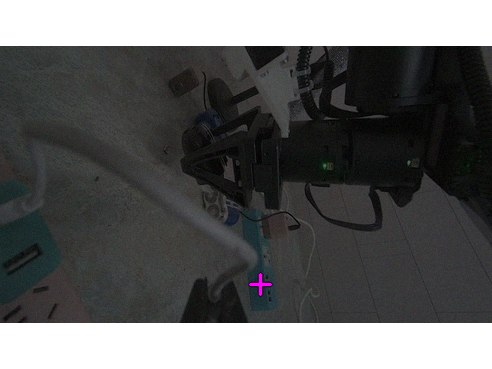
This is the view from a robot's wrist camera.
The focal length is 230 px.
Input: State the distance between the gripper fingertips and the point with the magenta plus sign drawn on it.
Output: 32.2 centimeters.
